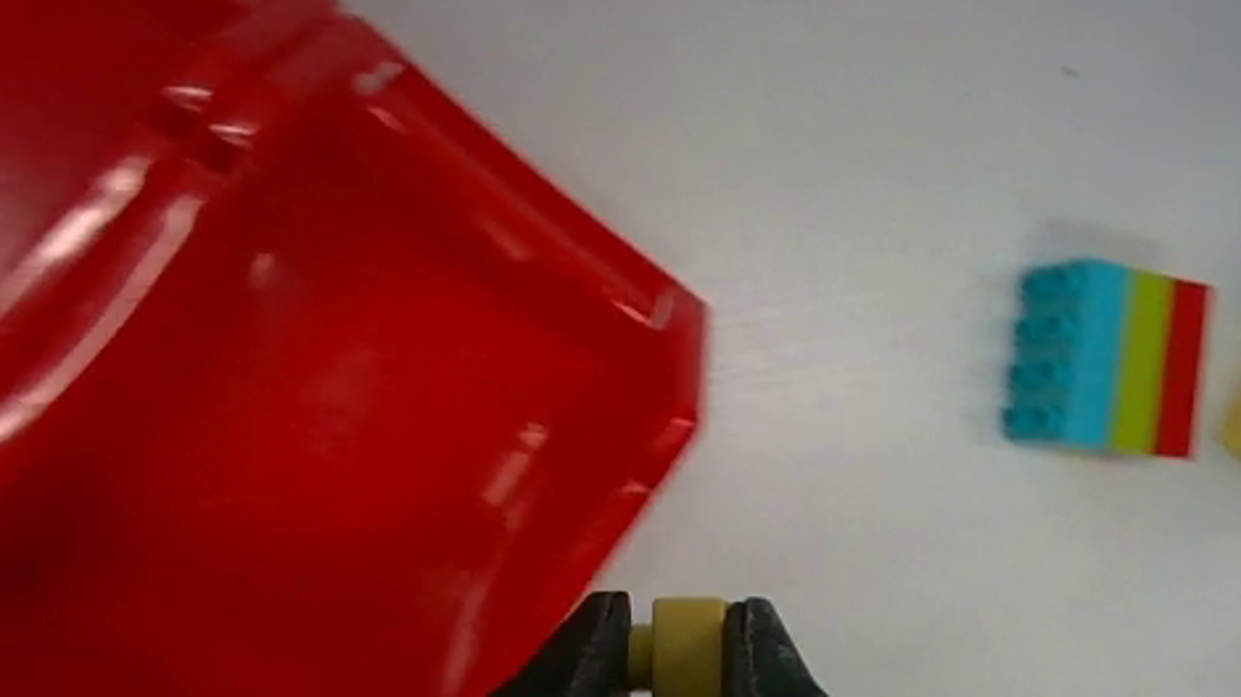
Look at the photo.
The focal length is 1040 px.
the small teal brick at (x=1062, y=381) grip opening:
35 mm.
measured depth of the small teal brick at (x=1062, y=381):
347 mm.
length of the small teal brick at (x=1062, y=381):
61 mm.
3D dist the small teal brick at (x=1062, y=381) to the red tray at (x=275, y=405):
246 mm.
